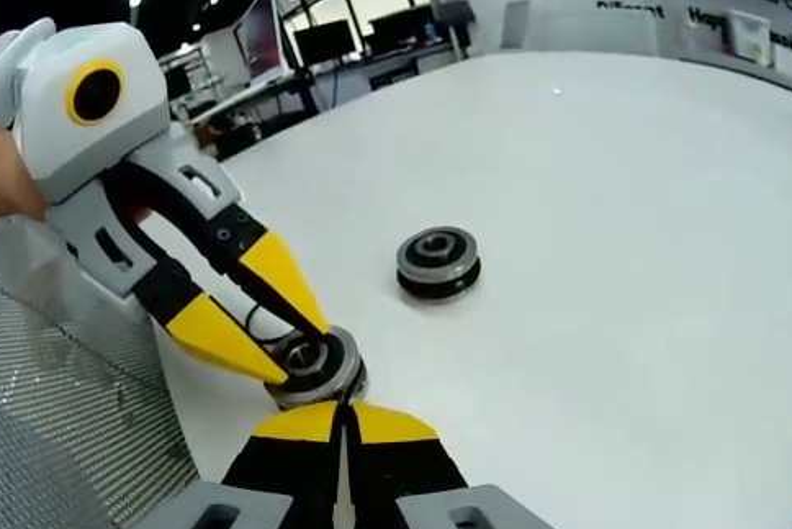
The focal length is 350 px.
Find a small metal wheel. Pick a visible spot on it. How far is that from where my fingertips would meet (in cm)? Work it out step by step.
Where the fingertips would meet: at (355, 388), depth ≈ 12.5 cm
Small metal wheel: at (437, 262), depth ≈ 16.0 cm
Ahead = object depth − fingertip depth = 16.0 − 12.5 = 3.5 cm
Right of the fingertips ≈ 4.0 cm
Down from the fingertips ≈ -4.6 cm
Total distance = √(ahead² + right² + down²) = √(3.5² + 4.0² + (-4.6)²) = 7.0 cm
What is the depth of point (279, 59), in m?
0.740
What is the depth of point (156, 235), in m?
0.400
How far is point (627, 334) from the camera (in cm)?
10.5
